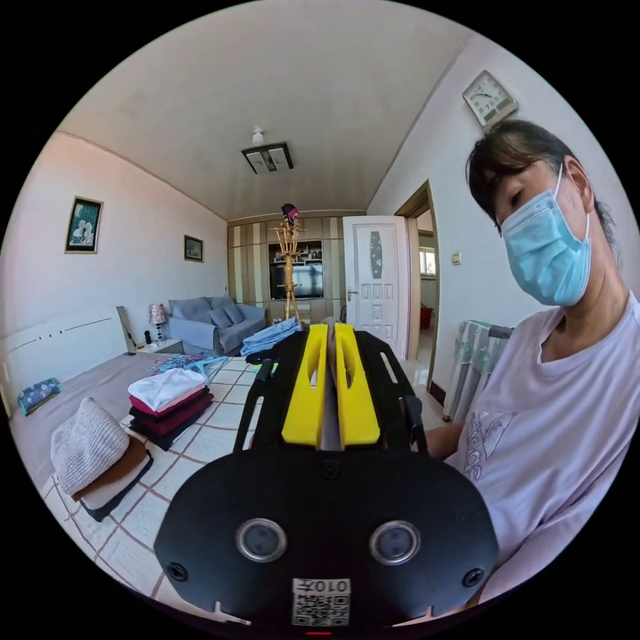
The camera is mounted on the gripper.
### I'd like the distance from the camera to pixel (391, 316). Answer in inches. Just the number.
107.5

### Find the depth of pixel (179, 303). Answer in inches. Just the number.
90.7

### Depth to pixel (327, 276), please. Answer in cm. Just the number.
420.2

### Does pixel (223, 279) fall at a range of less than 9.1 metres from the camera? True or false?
true

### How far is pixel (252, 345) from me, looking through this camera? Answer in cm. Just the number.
112.3

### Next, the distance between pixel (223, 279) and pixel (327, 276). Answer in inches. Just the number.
94.1

